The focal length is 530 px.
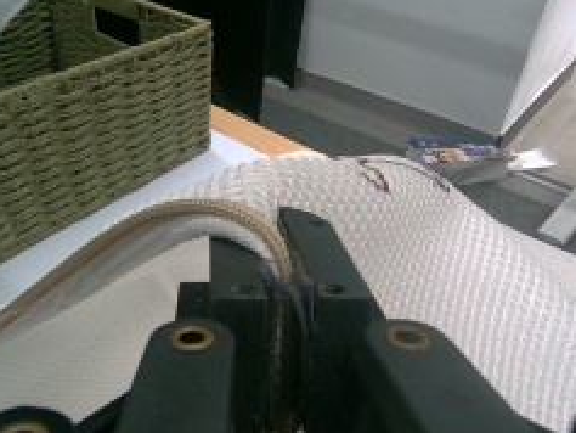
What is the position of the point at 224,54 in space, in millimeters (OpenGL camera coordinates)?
(-164, 412, -1344)

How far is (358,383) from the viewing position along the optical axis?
0.076 metres

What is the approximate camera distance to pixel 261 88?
1.403 m

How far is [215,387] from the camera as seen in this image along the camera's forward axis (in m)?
0.062

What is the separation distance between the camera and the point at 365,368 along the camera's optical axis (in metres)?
0.071

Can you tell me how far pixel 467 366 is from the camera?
6.9 cm

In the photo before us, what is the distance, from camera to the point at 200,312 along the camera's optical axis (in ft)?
0.273

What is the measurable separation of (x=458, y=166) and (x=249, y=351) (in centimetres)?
151.4

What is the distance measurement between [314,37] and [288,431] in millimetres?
1851

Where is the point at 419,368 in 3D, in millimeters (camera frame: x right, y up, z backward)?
(16, -19, -67)

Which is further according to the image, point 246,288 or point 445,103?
point 445,103

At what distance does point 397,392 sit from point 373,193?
15.7cm

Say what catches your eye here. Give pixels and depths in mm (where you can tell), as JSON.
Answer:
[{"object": "basket", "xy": [71, 125], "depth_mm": 351}, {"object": "bag", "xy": [497, 297]}]

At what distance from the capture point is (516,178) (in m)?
1.583

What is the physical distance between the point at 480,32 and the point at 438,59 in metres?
0.136

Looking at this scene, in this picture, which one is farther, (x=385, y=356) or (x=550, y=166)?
(x=550, y=166)

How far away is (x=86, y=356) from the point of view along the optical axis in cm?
22.9

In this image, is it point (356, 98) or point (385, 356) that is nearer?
point (385, 356)
